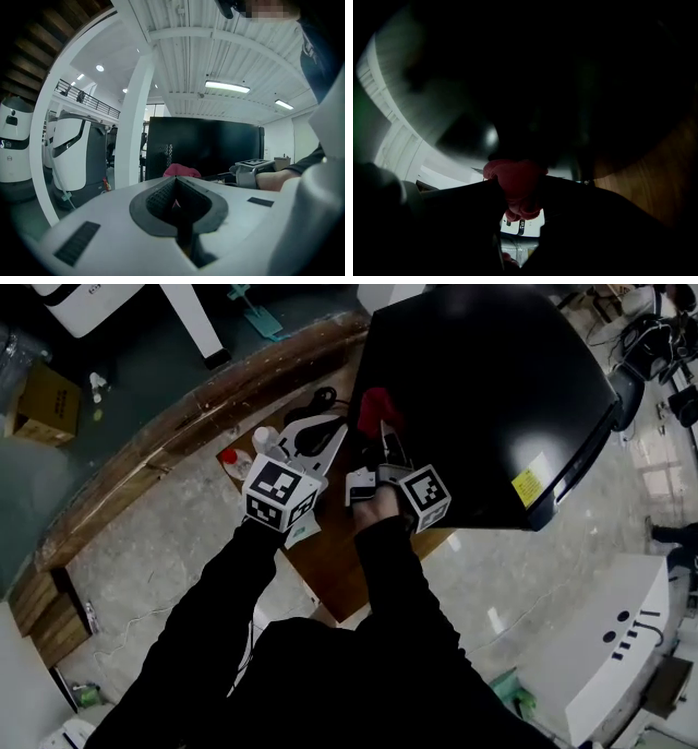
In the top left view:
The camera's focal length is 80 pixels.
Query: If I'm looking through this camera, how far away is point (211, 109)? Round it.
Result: Looking through the camera, point (211, 109) is about 368 cm away.
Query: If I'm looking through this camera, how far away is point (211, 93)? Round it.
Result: Looking through the camera, point (211, 93) is about 245 cm away.
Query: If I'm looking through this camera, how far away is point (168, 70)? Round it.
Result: Looking through the camera, point (168, 70) is about 175 cm away.
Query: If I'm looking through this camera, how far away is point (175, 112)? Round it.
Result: Looking through the camera, point (175, 112) is about 446 cm away.
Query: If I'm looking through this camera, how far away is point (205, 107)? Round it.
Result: Looking through the camera, point (205, 107) is about 354 cm away.
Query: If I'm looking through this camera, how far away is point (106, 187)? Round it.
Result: Looking through the camera, point (106, 187) is about 83 cm away.
